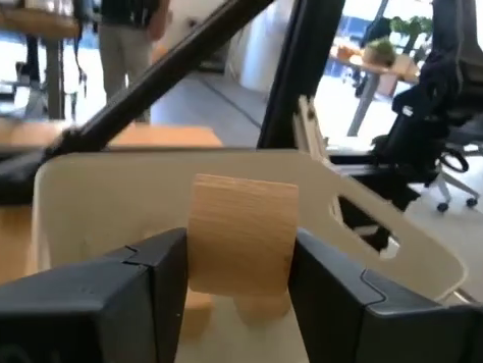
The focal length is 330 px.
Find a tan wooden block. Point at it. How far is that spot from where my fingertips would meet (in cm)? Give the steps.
Where the fingertips would meet: at (234, 244), depth ≈ 11.0 cm
Tan wooden block: at (245, 209), depth ≈ 9.6 cm
Forward = object depth - fingertip depth = 9.6 - 11.0 = -1.4 cm
Right of the fingertips ≈ 0.2 cm
Down from the fingertips ≈ -1.3 cm
Total distance = √(forward² + right² + down²) = √((-1.4)² + 0.2² + (-1.3)²) = 1.9 cm
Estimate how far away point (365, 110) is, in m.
3.361
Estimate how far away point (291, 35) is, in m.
0.287
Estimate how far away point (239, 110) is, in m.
3.598
